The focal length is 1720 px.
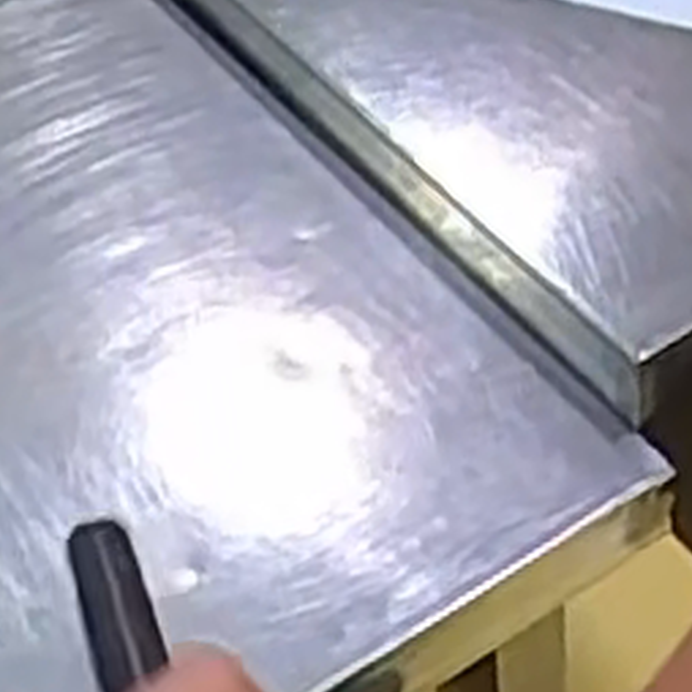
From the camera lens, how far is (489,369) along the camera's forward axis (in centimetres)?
71.4

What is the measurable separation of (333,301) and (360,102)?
10.2 cm

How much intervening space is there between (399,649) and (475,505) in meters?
0.068

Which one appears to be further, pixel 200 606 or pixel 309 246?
pixel 309 246

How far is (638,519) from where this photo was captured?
679 millimetres

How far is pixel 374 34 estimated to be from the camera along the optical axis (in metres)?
0.816

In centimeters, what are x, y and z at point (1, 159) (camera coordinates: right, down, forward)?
(-16.8, -9.2, 85.5)

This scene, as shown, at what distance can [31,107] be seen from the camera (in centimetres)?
87.8

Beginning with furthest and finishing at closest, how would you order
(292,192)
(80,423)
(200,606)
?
(292,192) → (80,423) → (200,606)

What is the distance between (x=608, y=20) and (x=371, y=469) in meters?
0.263

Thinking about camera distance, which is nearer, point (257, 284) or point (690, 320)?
point (690, 320)

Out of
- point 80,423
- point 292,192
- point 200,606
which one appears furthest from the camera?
point 292,192

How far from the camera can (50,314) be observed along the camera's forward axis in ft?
2.534

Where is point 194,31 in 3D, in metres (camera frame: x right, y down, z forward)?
(-0.079, -0.165, 0.900)

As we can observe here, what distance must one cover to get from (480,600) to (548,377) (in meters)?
0.107

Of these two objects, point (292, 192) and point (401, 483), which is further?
point (292, 192)

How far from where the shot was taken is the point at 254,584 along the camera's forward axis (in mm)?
650

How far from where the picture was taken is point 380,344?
738 millimetres

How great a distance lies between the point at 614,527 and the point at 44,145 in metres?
0.354

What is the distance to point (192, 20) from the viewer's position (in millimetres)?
900

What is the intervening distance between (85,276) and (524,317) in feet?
0.660

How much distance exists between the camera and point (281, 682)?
628 millimetres

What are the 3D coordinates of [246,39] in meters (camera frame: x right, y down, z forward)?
(-0.051, -0.157, 0.878)
